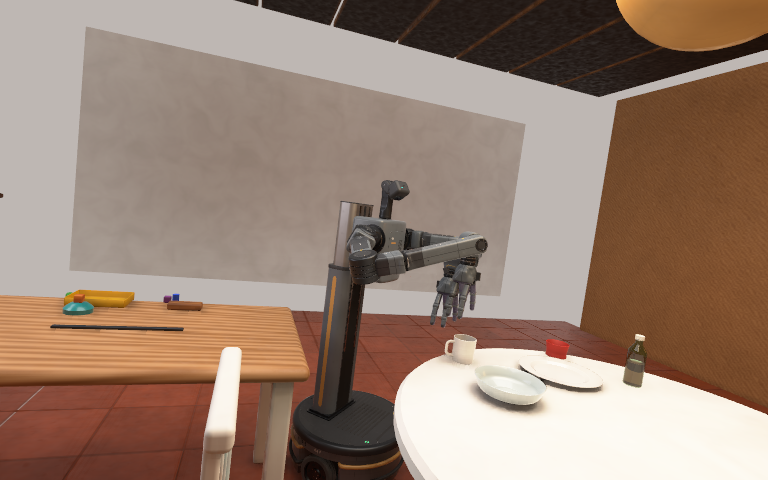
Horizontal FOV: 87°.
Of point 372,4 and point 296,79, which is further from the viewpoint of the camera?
point 296,79

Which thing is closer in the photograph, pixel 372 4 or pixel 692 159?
pixel 372 4

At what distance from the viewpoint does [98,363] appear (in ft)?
3.883

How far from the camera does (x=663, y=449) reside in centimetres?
111.9

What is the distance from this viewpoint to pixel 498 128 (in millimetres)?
7165

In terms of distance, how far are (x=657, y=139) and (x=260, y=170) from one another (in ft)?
17.344

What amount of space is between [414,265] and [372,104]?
551.3 centimetres

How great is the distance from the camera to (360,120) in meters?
6.402

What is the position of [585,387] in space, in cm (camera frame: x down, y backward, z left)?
(53.2, -145.2, -72.7)

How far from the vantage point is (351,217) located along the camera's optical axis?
1.964 metres

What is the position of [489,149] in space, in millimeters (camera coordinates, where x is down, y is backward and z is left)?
(-1609, -7156, -1875)

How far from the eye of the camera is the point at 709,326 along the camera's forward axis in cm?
412.8

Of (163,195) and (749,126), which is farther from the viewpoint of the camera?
(163,195)

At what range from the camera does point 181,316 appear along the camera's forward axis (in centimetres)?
170.0

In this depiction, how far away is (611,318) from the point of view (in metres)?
5.233

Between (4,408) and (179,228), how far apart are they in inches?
151.08

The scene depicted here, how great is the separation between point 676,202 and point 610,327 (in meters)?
1.739

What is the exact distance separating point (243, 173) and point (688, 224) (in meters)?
5.698

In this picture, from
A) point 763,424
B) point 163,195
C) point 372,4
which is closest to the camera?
point 763,424

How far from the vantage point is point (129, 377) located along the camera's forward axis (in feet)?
3.816

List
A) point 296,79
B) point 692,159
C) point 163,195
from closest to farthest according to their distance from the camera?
point 692,159 → point 163,195 → point 296,79

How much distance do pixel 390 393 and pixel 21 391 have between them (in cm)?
228.4

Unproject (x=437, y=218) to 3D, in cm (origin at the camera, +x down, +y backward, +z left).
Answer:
(-37.4, -699.4, -92.9)
